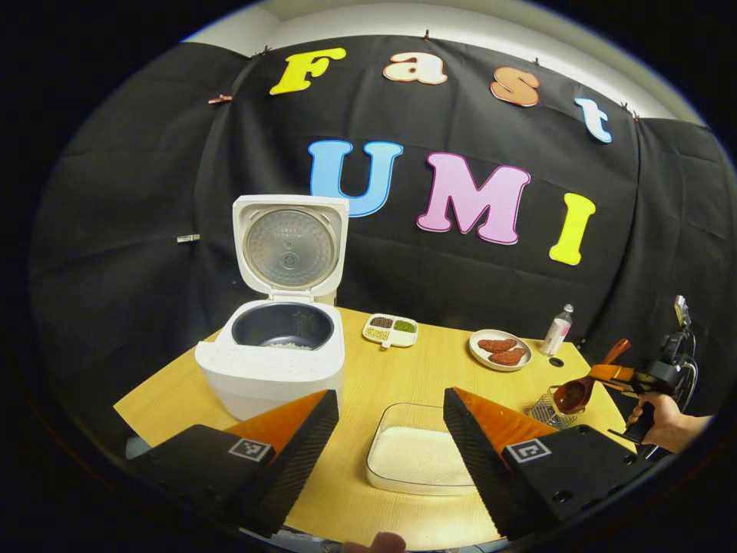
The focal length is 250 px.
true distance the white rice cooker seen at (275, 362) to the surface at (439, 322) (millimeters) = 657
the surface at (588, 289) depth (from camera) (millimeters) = 656
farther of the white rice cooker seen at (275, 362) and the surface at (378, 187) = surface at (378, 187)
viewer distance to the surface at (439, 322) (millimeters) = 837
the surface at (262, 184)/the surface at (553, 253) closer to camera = surface at (553, 253)
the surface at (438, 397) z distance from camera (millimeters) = 462
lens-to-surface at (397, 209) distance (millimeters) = 757
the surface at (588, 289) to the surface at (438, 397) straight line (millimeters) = 756
